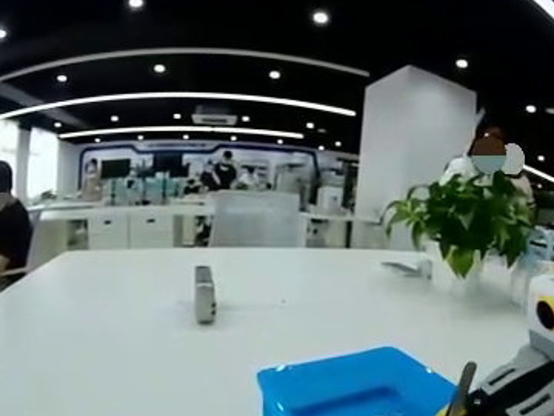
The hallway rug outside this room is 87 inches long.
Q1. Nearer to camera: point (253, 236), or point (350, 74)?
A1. point (253, 236)

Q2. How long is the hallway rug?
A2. 87 inches

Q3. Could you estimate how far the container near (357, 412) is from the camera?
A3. 0.9 feet

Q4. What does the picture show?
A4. A white table in a large open office, with a small grey object, a blue tray, a leafy plant and part of a robot on or near it, and people in the background.

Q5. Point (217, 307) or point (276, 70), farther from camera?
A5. point (276, 70)

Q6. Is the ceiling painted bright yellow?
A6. No, it's black.

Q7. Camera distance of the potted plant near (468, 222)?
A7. 2.1 feet

